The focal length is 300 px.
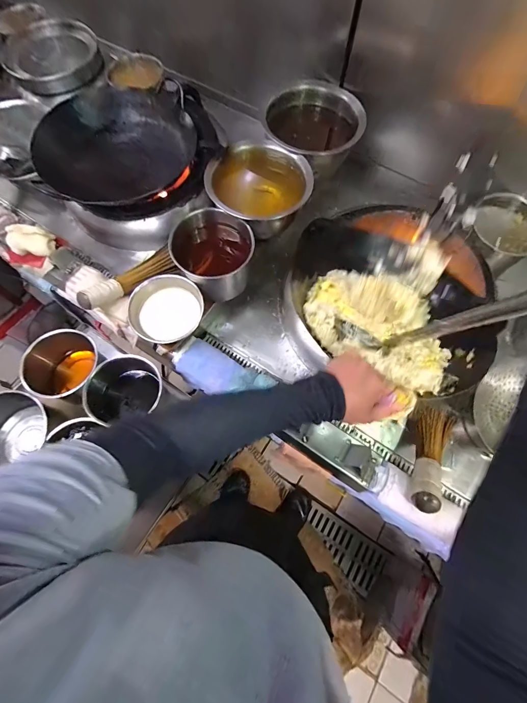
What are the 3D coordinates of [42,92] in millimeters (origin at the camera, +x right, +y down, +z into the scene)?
(-792, -927, 1062)

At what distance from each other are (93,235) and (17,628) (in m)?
1.061

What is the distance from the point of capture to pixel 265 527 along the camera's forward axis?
4.291ft

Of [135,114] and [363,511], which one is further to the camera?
[363,511]

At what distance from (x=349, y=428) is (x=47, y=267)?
2.940 feet

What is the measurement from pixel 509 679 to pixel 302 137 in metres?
1.120

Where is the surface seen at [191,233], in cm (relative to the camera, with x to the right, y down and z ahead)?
(-17.5, -28.8, 72.4)

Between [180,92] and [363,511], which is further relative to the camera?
[363,511]

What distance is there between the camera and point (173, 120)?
0.957 m

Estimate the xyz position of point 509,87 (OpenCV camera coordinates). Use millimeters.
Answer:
(606, -650, 731)

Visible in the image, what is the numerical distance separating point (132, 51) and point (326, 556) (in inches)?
84.76

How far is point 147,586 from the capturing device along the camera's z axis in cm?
20.9

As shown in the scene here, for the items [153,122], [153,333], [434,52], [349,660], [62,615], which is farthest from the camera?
[349,660]

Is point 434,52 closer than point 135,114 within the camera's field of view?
Yes

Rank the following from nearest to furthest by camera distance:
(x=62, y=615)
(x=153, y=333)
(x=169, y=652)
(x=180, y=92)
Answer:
(x=62, y=615) < (x=169, y=652) < (x=153, y=333) < (x=180, y=92)

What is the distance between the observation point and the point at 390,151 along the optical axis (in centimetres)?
93.1

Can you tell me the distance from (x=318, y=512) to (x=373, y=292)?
111.0 centimetres

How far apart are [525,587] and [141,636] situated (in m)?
0.274

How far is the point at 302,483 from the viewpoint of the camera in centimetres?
136.8

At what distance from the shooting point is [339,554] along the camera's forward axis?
128.3 centimetres

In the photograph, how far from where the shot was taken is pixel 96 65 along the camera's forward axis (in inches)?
41.84

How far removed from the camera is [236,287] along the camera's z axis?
2.549 ft

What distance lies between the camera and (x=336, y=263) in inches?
31.50
